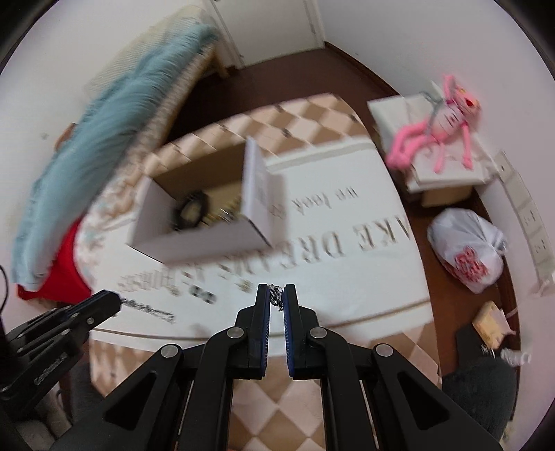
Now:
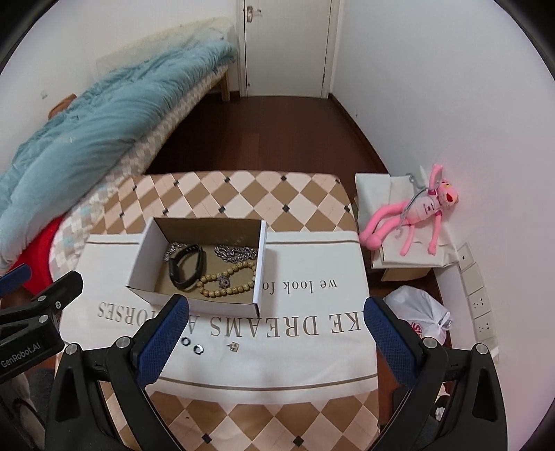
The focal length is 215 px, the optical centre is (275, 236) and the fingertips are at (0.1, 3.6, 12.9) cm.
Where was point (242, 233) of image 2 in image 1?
[235, 161]
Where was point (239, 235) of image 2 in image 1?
[233, 164]
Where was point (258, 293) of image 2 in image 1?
[252, 207]
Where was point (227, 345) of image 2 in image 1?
[239, 286]
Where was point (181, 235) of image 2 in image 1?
[182, 186]
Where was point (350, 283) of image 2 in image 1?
[373, 188]
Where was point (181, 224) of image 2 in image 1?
[176, 174]
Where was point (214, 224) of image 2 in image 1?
[206, 163]
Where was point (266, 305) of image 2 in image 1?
[277, 231]
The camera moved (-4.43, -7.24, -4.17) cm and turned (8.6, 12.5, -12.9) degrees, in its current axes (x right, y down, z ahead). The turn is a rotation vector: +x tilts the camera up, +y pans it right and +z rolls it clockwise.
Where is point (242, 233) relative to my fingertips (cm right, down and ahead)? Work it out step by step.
Same point in image 1: (235, 161)
Lens distortion: too large to triangulate
Estimated depth ≈ 32.2 cm
Right of the camera = (x - centre x) · depth / focal length = (242 - 275) · 32.2 / 215 = -4.9 cm
Down from the camera = (y - centre y) · depth / focal length = (233 - 236) · 32.2 / 215 = -0.4 cm
Offset = (right, down, depth) - fingertips = (-4.9, -0.4, 32.2) - (0.1, 3.6, 12.9) = (-5.0, -4.0, 19.3) cm
Is that point where the fingertips would close? no
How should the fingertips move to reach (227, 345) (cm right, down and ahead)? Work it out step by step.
Same point in image 1: (239, 286)
Lens distortion: too large to triangulate
Estimated depth ≈ 26.0 cm
Right of the camera ≈ -6.5 cm
Down from the camera ≈ 15.0 cm
Offset = (right, down, depth) - fingertips = (-6.5, 15.0, 26.0) - (0.1, 3.6, 12.9) = (-6.6, 11.4, 13.1) cm
Is that point where the fingertips would close? no
